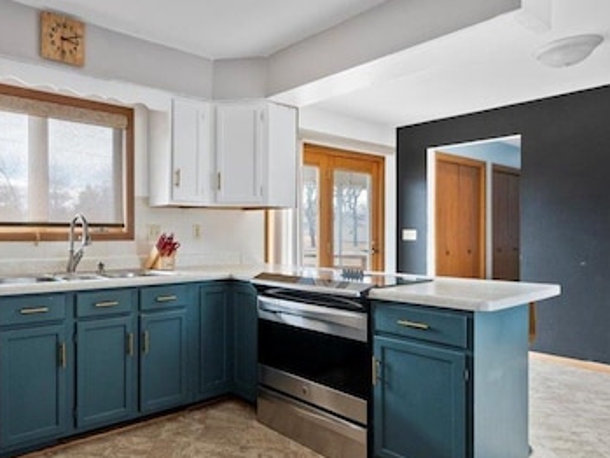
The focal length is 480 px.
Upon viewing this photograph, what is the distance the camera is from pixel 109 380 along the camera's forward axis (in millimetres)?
2442

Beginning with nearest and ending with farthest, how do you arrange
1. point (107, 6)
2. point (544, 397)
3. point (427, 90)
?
point (107, 6) → point (544, 397) → point (427, 90)

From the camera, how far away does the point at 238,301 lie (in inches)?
120

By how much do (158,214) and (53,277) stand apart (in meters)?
0.98

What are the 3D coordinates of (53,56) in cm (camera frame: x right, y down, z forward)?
(-141, -97, 249)

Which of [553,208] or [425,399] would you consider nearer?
[425,399]

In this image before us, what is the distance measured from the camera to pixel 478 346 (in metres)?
2.06

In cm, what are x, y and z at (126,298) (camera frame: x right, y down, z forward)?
(-99, 38, 251)

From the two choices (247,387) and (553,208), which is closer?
(247,387)

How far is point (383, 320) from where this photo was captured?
2.27 metres

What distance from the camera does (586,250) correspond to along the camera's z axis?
4567 millimetres

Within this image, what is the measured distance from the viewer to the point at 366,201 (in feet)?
18.6

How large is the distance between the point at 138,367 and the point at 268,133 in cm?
185

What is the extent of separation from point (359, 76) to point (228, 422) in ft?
7.26

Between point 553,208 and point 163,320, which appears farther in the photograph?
point 553,208

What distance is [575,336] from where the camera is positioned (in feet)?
15.1

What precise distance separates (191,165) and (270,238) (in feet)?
3.92

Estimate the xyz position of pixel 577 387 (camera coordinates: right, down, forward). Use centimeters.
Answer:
(190, 115, 398)

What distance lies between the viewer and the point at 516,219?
279 inches

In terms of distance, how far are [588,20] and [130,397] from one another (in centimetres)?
338

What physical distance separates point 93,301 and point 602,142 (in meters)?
4.19

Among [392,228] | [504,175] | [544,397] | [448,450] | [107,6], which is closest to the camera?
[448,450]

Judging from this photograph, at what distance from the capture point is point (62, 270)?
112 inches
